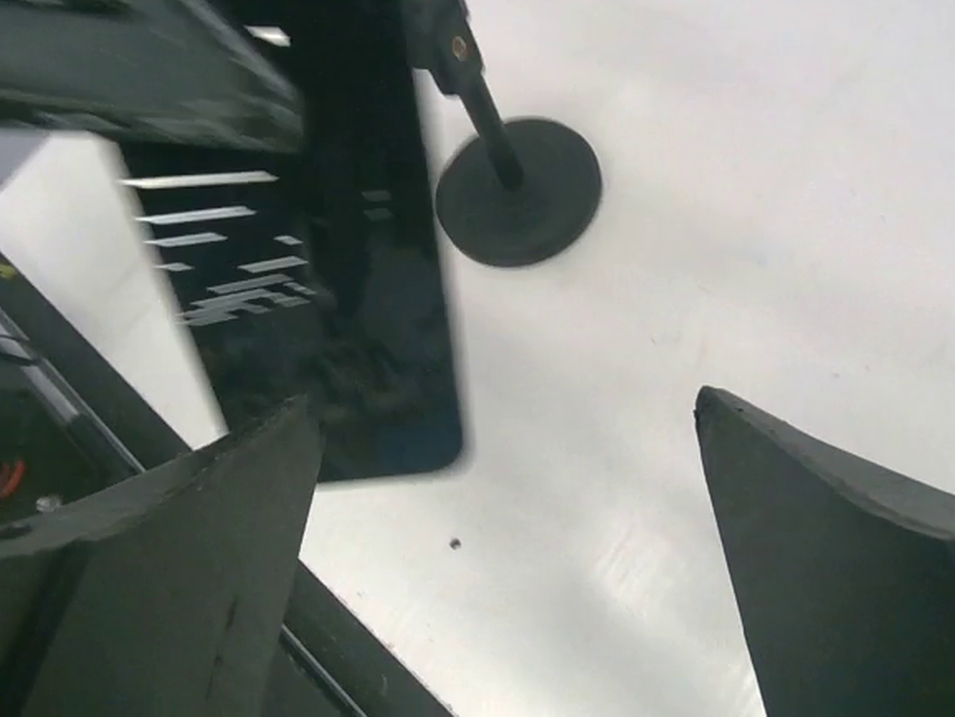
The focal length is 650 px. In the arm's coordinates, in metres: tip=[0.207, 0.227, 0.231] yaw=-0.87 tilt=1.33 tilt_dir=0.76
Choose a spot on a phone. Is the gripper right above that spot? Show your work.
Phone: at (339, 278)
Spot straight below the gripper: (614, 530)
Offset right in the picture ≈ -0.038 m
Offset up in the picture ≈ 0.029 m
Picture right, in the arm's axes = (cos(yaw), sin(yaw)) = (cos(-0.87), sin(-0.87)) = (0.645, -0.764)
Picture up, in the arm's axes = (-sin(yaw), cos(yaw)) = (0.764, 0.645)
Move = offset right * picture right + offset up * picture up = -0.038 * (0.645, -0.764) + 0.029 * (0.764, 0.645) = (-0.002, 0.048) m
New position = tip + move = (0.207, 0.227) + (-0.002, 0.048) = (0.205, 0.275) m
Distance to move = sqrt((-0.002)^2 + 0.048^2) = 0.048 m
Lined up (within 0.02 m)? 0.048 >= 0.02, so no
